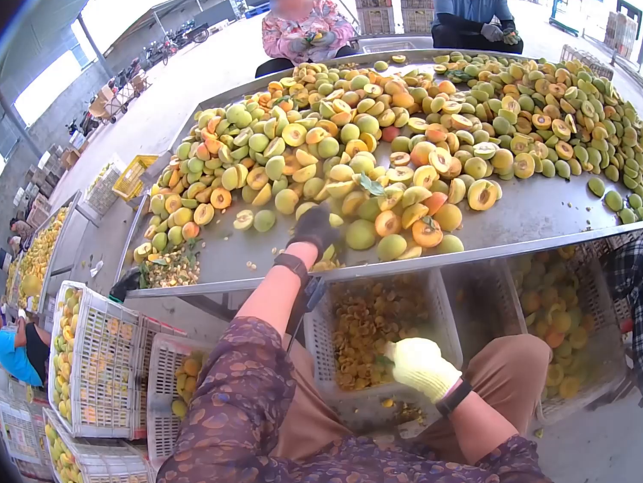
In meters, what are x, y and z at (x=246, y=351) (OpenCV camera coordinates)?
(-0.098, 0.136, 0.305)

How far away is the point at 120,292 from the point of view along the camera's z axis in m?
0.639

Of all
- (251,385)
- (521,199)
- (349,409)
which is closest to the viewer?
(251,385)

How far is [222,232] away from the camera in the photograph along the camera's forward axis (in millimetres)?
714

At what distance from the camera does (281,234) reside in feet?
2.167

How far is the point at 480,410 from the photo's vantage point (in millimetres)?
277

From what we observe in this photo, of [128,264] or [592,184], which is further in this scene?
[128,264]

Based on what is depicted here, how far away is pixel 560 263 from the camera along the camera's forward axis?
63.8 centimetres

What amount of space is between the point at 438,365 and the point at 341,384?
0.417 metres

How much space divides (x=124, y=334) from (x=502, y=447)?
110.5 cm

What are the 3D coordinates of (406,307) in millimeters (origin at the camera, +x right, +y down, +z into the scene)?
(267, 209, 792)

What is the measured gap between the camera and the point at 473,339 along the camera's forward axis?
714 millimetres

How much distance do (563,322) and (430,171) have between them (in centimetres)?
56.1

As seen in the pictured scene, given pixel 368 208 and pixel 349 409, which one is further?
pixel 349 409

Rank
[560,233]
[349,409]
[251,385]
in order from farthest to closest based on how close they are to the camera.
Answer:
[349,409], [560,233], [251,385]

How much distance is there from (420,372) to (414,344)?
0.060 meters

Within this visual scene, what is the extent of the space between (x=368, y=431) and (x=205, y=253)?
761 mm

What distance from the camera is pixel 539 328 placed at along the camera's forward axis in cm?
52.6

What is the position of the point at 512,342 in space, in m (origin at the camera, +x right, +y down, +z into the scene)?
(0.329, 0.177, 0.348)

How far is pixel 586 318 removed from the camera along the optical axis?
1.505 feet

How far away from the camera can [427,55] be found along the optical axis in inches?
39.52

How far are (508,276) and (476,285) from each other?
275mm

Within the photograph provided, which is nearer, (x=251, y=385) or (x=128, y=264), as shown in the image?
(x=251, y=385)
